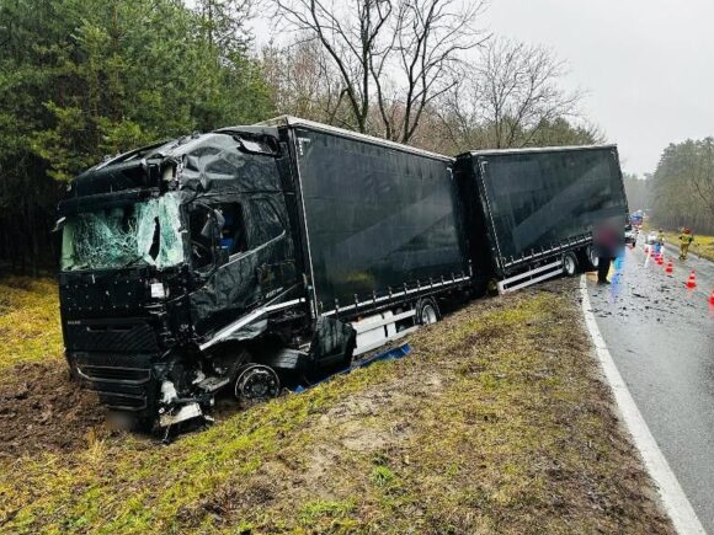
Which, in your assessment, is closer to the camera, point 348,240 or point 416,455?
point 416,455

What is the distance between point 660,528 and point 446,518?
128cm

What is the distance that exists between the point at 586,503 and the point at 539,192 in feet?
40.4

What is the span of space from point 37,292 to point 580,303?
1522 cm

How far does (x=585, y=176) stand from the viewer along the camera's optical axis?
1665 centimetres

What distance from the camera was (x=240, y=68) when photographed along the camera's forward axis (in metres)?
18.9

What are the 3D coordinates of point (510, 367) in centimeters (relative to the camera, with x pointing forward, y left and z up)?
(605, -172, -112)

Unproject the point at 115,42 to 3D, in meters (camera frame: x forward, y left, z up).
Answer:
(13.71, 6.17, 5.75)

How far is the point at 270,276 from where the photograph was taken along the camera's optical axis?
7.01 meters

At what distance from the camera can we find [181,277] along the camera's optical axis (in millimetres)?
5958

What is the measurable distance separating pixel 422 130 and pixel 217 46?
14407mm

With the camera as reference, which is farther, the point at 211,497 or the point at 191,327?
the point at 191,327

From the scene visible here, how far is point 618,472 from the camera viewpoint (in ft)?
12.2

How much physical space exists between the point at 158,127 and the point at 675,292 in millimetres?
14531

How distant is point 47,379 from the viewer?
26.1 feet

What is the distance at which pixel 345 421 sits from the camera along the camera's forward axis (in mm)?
4583

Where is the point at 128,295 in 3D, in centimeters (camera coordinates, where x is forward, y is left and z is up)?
(594, 252, -31)

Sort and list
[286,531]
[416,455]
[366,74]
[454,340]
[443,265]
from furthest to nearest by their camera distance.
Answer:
1. [366,74]
2. [443,265]
3. [454,340]
4. [416,455]
5. [286,531]

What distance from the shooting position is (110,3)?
13.9m

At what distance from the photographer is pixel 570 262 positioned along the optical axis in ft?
54.1

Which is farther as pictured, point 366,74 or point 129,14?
point 366,74

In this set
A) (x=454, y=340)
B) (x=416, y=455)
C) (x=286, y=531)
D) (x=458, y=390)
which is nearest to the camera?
(x=286, y=531)

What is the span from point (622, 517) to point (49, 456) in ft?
16.9
